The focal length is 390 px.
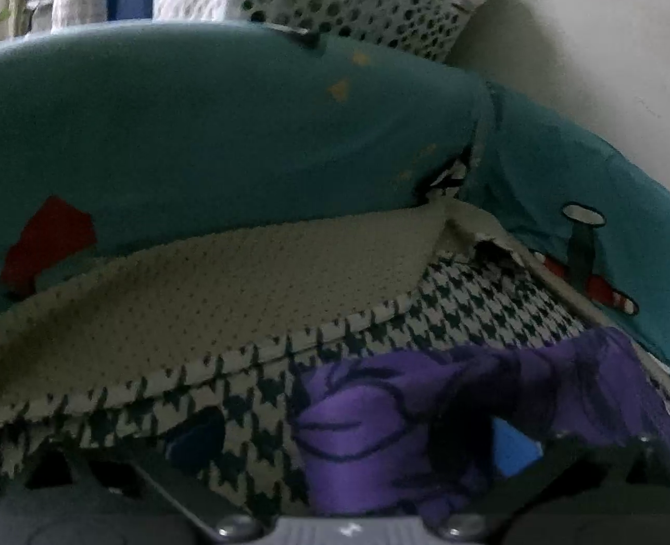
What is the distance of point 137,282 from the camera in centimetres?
20.0

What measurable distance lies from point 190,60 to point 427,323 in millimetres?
228

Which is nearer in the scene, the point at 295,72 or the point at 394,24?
the point at 295,72

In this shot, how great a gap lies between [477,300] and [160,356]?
249 millimetres

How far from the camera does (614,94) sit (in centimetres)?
37.6

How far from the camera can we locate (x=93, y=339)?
17.2 cm

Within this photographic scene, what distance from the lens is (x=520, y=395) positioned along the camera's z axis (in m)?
0.13

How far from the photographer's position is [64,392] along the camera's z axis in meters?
0.15

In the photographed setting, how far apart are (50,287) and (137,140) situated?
0.09m

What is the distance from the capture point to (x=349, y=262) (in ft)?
0.94

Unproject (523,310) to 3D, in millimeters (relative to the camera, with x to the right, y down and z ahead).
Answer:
(172, 32, 325)

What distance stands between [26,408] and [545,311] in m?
0.40

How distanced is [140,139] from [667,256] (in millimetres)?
484

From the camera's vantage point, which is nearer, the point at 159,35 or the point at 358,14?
the point at 159,35

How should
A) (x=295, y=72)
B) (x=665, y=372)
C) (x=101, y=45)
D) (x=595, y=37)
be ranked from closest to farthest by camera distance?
(x=101, y=45)
(x=295, y=72)
(x=665, y=372)
(x=595, y=37)

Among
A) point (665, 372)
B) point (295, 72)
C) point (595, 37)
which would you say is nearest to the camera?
point (295, 72)

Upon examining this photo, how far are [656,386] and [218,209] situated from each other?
0.44 m

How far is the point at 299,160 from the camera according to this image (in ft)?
0.84

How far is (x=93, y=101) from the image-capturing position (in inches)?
5.52

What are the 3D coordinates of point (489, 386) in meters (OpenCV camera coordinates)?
(0.055, 0.040, 0.127)

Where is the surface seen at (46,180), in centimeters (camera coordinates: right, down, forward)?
(-13.1, -4.7, 13.8)

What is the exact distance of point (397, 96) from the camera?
0.29 meters

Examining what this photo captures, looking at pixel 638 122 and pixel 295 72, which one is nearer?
pixel 295 72
